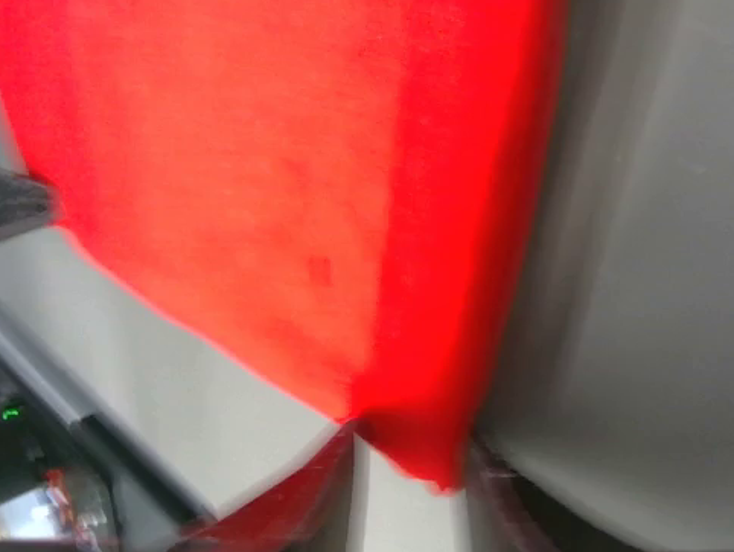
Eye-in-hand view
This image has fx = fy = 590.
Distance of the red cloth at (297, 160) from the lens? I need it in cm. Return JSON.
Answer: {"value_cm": 13.9}
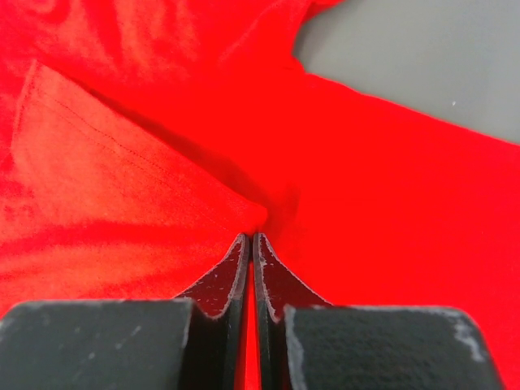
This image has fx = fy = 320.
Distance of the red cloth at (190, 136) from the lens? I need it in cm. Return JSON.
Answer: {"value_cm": 17.5}
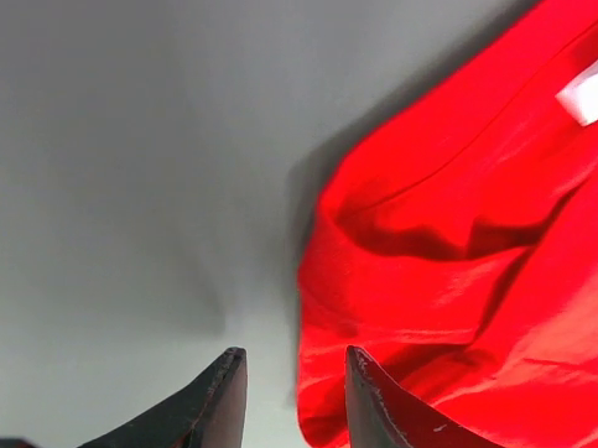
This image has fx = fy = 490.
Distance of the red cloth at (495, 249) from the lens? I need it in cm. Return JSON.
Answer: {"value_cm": 14.8}
